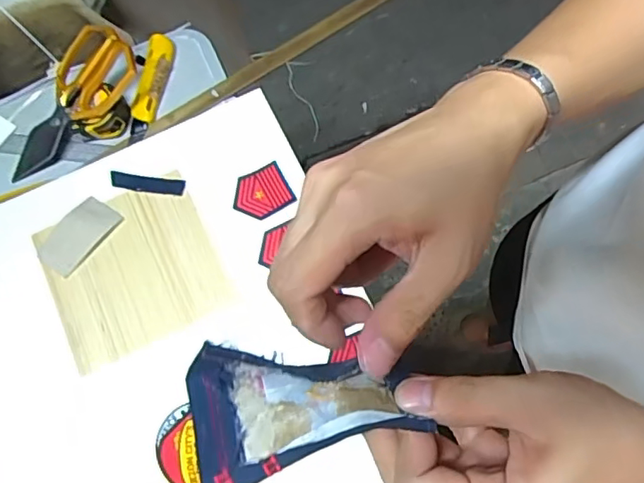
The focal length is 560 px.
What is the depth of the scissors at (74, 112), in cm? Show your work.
Edge pixels: (92, 24), (29, 176)
Real size parallel to the image plane ~ 20.9 cm
Apparent size = sqrt((92 - 29)**2 + (176 - 24)**2) = 165 px
Distance = focal length * real size / apparent size = 560 * 20.9 / 165 = 70.9 cm
